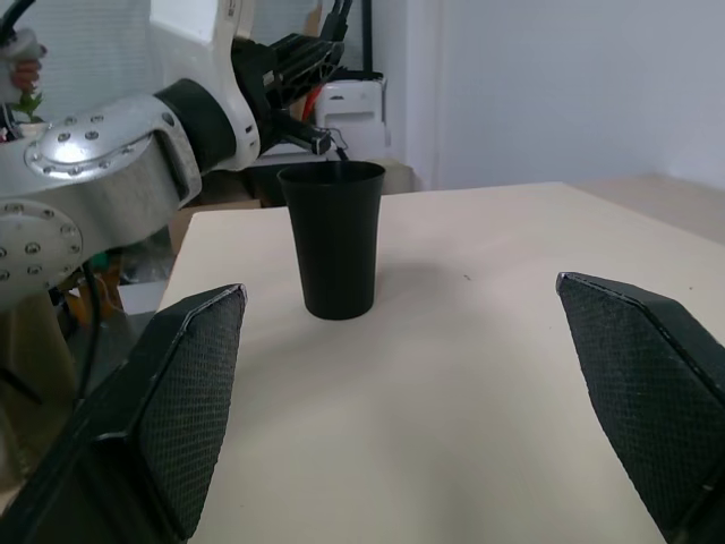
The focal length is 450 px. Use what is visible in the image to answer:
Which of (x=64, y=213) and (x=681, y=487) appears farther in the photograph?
(x=64, y=213)

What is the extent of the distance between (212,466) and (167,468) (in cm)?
1.7

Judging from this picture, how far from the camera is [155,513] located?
0.200 ft

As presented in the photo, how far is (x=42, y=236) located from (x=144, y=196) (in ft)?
0.152

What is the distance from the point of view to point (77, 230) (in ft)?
0.671

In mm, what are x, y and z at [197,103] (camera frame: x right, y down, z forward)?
(-83, -88, 232)

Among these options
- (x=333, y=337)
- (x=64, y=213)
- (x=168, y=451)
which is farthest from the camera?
(x=333, y=337)

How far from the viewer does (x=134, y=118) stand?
20.9 centimetres

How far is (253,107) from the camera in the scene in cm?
25.5

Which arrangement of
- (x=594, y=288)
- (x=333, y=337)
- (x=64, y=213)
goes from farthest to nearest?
1. (x=333, y=337)
2. (x=64, y=213)
3. (x=594, y=288)

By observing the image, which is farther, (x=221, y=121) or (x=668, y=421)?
(x=221, y=121)

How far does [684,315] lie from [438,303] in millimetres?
316

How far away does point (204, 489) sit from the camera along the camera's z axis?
0.240 ft

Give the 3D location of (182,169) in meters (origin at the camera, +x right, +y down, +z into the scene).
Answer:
(-0.088, -0.051, 0.224)

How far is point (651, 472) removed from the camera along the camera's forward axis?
0.227 ft

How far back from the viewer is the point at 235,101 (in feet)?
0.777

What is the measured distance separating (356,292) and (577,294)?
277 mm

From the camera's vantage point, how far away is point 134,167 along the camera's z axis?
7.99 inches

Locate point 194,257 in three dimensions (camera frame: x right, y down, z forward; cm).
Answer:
(-18.2, -1.5, 49.9)

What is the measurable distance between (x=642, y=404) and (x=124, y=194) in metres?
0.211

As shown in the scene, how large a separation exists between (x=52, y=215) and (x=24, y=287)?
4.0 cm

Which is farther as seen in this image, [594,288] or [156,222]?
[156,222]

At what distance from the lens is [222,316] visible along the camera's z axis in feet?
0.281
